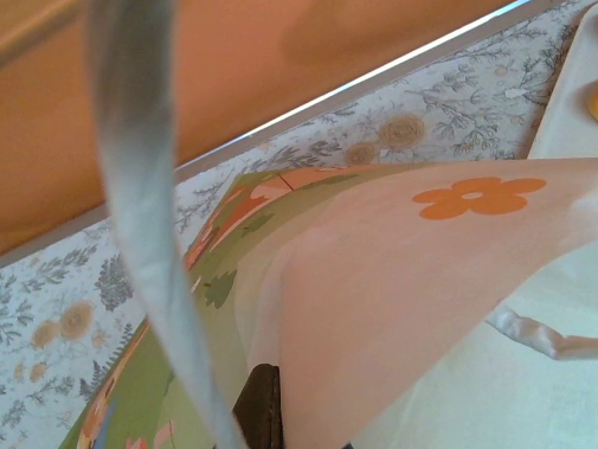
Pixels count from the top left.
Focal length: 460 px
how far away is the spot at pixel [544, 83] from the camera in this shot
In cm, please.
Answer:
38.0 cm
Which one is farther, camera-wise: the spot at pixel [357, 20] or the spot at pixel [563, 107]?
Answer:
the spot at pixel [357, 20]
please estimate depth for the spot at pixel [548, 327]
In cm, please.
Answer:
29.5 cm
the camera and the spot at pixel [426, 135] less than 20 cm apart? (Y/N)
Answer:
N
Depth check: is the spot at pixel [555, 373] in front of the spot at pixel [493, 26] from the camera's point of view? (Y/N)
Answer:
Y
